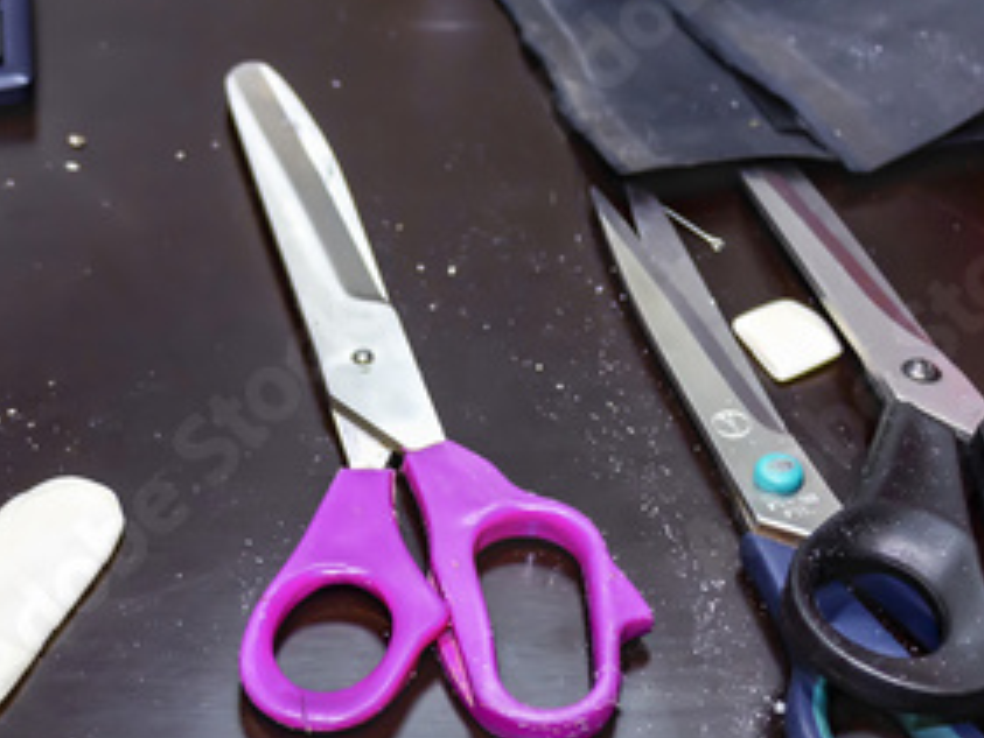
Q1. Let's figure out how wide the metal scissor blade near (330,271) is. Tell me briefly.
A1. About 0.8 inches across.

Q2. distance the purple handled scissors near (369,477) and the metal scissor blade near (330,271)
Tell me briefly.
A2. The distance is about 2.7 inches.

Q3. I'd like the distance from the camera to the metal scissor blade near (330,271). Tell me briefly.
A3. Around 26.3 inches.

